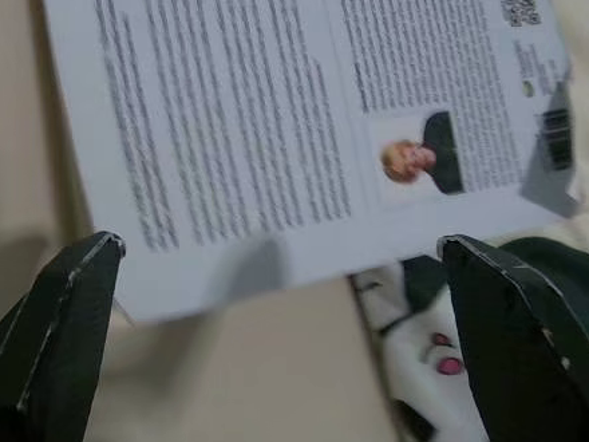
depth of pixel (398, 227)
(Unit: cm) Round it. 18
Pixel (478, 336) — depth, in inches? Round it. 4
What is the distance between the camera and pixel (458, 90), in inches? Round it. 8
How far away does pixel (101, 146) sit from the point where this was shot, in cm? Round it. 14
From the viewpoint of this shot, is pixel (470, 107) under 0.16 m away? No
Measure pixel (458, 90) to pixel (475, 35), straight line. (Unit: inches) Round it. 1
